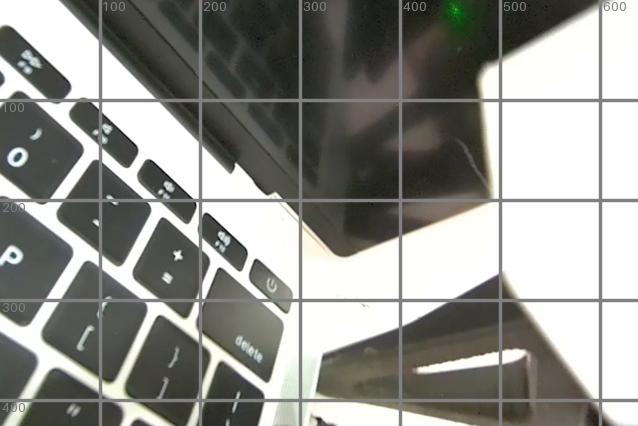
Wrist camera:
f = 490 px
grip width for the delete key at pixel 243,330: 15mm
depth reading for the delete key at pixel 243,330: 121mm
